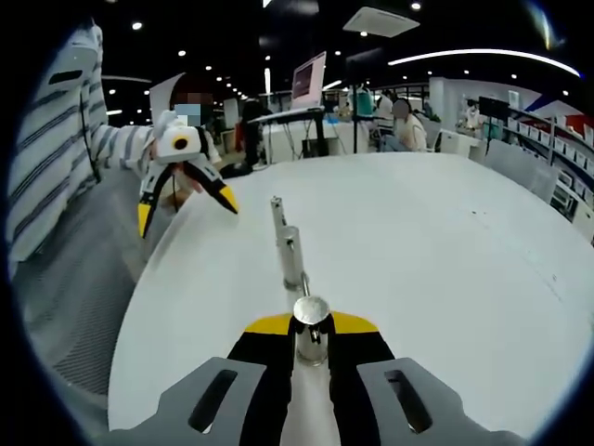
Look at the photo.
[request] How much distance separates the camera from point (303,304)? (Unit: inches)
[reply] 4.1 in or so.
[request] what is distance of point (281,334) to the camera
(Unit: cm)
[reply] Roughly 8.4 cm.
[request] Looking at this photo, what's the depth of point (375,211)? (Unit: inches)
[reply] Approximately 12.2 in.
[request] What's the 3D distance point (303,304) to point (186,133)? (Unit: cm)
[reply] I get 28.4 cm.
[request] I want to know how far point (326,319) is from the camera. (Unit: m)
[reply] Looks like 0.098 m.
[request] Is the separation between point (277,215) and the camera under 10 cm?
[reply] no
